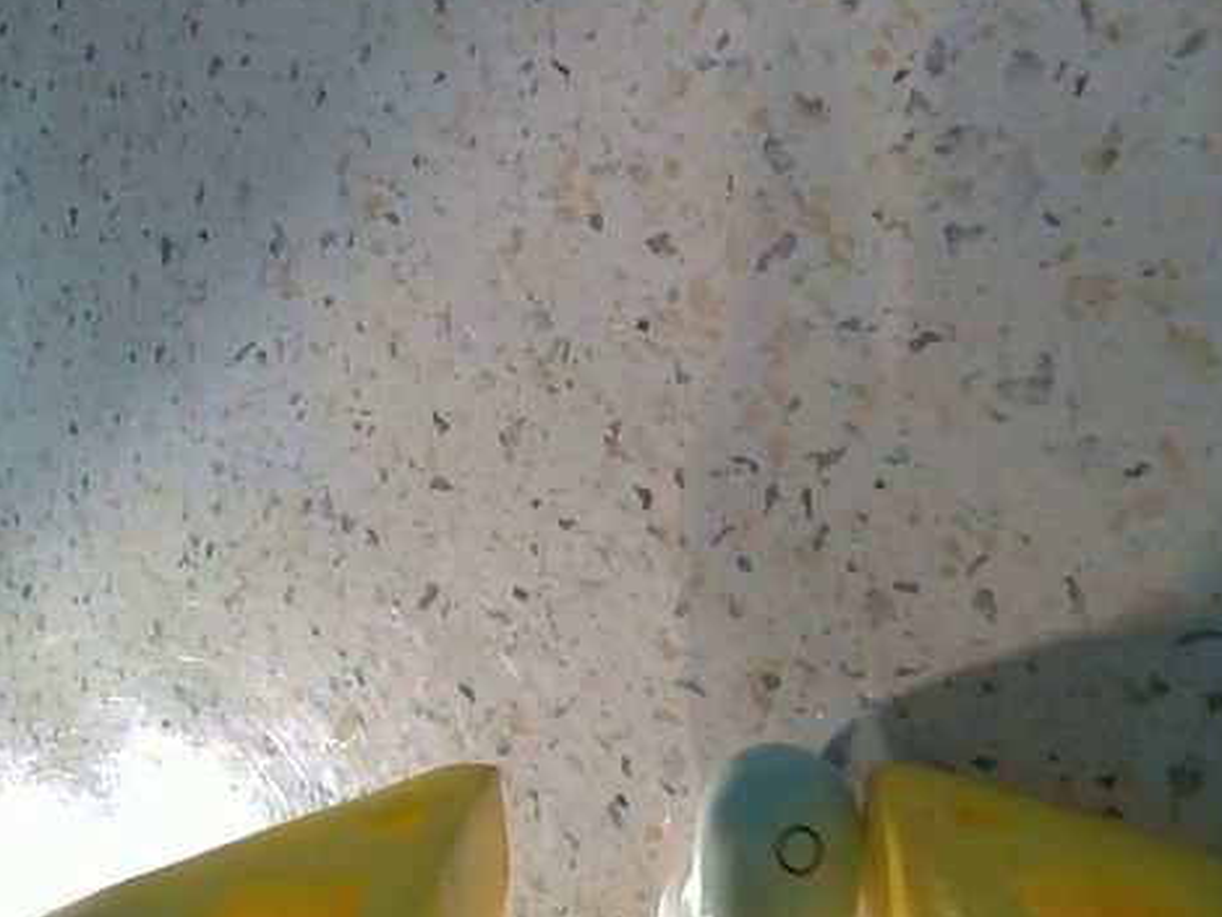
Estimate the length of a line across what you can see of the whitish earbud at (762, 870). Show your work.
Actual size ≈ 1.5 cm
Endpoints: (695, 843), (855, 909)
Size in pixels = √((855 − 695)² + (909 − 843)²) = 173 px
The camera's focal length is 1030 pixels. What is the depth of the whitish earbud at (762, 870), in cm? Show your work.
Depth = focal length × actual size / size in pixels = 1030 × 1.5 / 173 = 8.9 cm
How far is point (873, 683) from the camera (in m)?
0.096
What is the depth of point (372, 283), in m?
0.131
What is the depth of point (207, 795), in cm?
15.6
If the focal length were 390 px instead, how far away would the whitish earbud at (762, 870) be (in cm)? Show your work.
Depth = focal length × actual size / size in pixels = 390 × 1.5 / 173 = 3.4 cm
